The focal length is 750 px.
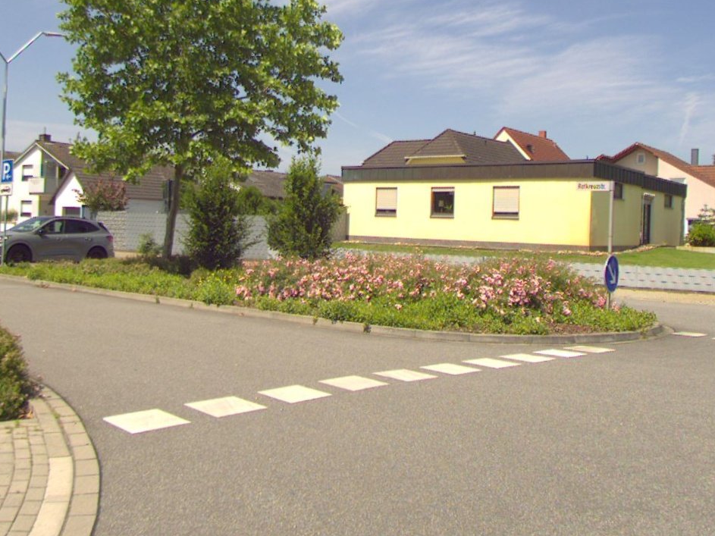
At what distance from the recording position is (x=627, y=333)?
11.6m

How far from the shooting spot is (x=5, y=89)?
24732mm

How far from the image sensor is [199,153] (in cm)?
1792

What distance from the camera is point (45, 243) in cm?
2219

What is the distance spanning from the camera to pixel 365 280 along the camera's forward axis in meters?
12.9

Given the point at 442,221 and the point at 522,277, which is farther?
the point at 442,221

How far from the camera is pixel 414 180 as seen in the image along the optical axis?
34.4 metres

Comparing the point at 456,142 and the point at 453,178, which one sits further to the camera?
the point at 456,142

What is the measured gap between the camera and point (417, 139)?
5714 cm

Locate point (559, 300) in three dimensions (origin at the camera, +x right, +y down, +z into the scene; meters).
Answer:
(3.23, 0.49, 12.50)

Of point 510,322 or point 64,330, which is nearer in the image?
point 64,330

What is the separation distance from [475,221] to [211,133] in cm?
1634

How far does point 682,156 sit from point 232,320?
71494mm

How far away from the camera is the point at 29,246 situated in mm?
21790

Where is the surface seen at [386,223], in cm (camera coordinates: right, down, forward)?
(129, -203, 3535)

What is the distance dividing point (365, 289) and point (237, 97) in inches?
370

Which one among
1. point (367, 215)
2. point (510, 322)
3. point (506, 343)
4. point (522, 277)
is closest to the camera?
point (506, 343)

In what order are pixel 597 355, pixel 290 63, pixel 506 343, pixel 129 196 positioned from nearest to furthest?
pixel 597 355 → pixel 506 343 → pixel 290 63 → pixel 129 196

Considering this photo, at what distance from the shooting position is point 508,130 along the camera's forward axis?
6074cm

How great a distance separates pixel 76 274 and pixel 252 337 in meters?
8.61

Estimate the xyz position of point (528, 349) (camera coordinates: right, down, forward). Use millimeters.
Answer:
(2167, 985, 9962)

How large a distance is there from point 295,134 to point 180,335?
925 cm

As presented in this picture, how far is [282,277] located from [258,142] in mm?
7640
